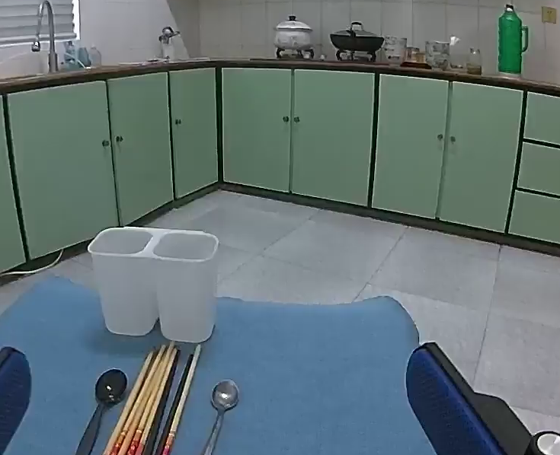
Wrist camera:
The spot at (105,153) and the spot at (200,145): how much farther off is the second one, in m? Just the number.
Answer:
0.63
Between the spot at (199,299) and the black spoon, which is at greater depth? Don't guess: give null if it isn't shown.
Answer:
spot at (199,299)
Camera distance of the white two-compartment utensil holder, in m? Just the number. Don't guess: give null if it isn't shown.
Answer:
0.53
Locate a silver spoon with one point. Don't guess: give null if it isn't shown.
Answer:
(212,431)
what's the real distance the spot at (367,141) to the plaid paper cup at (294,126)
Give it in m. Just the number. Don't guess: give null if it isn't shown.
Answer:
null
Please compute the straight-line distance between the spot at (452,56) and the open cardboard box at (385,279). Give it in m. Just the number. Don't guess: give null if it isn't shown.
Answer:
null
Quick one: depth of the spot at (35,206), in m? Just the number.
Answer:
1.65
